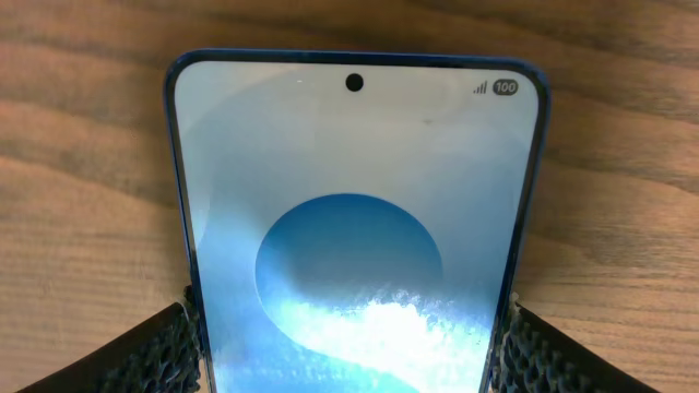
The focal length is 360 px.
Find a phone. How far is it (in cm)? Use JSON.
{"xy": [355, 154], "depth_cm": 7.2}
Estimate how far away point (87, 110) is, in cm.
7.9
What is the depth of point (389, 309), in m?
0.09
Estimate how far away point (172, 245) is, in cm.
9.0
